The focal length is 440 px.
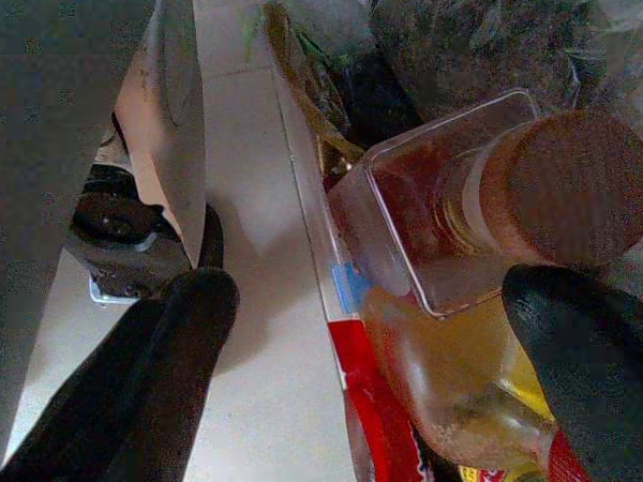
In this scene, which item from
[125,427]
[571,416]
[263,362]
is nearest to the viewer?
[125,427]

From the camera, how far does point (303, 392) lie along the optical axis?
52.3 cm

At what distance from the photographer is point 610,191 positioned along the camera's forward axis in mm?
85

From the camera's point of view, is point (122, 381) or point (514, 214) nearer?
point (122, 381)

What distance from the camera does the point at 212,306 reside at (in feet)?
0.283

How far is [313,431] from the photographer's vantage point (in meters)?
0.518

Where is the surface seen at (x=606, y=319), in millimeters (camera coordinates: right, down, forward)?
(48, 13, 73)

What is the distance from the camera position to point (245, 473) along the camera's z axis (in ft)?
1.667

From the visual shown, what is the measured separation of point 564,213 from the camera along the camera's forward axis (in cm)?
8.5

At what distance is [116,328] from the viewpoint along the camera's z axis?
7.2 cm

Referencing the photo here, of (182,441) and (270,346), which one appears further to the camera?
(270,346)

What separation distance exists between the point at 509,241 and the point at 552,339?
20mm

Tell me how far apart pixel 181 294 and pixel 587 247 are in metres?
0.081

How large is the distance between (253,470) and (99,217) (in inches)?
15.76

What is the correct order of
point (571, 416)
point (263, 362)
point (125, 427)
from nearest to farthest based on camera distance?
point (125, 427) → point (571, 416) → point (263, 362)

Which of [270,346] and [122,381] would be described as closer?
[122,381]

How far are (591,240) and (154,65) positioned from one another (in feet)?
0.409

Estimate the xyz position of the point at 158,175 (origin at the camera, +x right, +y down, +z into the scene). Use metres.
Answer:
(-0.059, -0.024, 0.153)

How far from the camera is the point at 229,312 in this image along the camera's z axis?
9.7cm

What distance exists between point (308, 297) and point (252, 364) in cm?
10.6

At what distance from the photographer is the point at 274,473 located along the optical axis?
1.676 feet

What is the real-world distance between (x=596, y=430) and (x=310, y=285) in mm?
478

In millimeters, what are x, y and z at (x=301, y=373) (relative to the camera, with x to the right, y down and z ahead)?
(-25, 162, 526)
